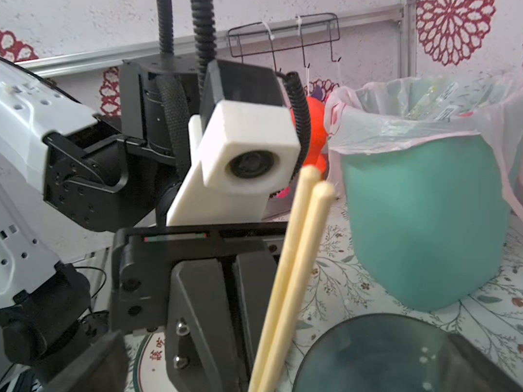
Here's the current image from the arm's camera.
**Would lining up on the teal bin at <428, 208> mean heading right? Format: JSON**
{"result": true}

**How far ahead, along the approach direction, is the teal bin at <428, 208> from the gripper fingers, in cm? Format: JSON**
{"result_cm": 26}

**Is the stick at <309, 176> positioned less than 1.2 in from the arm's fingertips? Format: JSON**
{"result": false}

